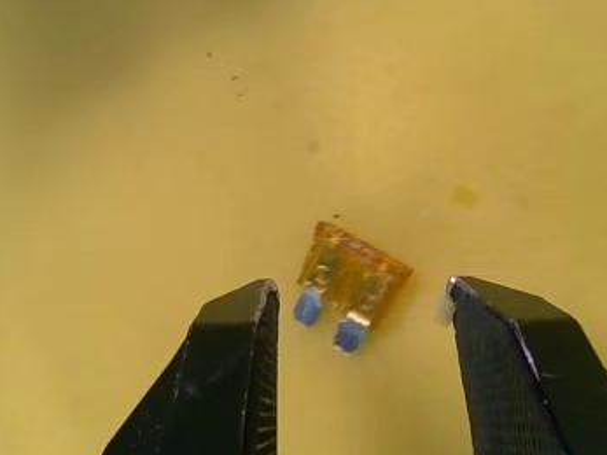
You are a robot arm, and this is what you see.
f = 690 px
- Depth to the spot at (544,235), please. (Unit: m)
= 0.111
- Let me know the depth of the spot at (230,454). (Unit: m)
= 0.062
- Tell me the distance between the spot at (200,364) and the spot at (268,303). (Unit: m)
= 0.020
